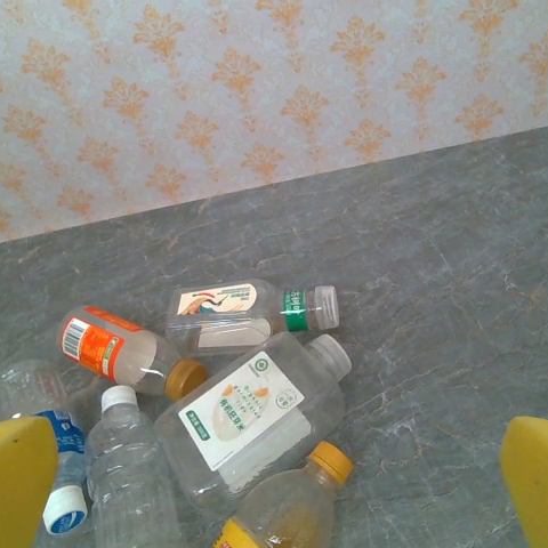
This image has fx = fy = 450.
Q: The white label at [251, 417], relative to the gripper: left side or right side?
A: Left
Q: Needed: the hand-frame displacement taking the fingertips to the orange-capped bottle at [283, 515]. Use m. A rough figure will do.
A: 0.00 metres to the right, 0.20 metres down and 0.12 metres forward
Q: What is the depth value of the red-labelled bottle at [119, 348]? Use m. A rough figure will do.
A: 0.41 metres
Q: What's the horizontal offset of the red-labelled bottle at [119, 348] from the tool tip in this view? Use m. A rough figure will do.
A: 0.15 metres to the left
Q: how far do the fingers have to go forward to get to the white label at [251, 417]
Use m. A rough figure will do.
A: 0.19 metres
